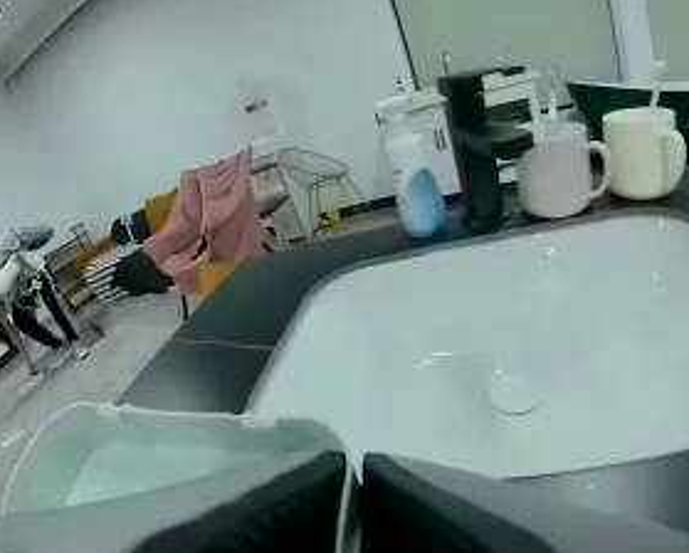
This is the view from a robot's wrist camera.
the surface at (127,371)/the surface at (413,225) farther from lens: The surface at (127,371)
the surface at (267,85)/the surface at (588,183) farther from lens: The surface at (267,85)
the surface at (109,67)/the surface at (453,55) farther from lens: The surface at (109,67)
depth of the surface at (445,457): 0.3 meters
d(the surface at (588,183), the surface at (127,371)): 2.4 meters
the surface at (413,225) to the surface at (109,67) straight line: 3.8 meters
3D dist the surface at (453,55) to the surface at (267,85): 1.4 meters
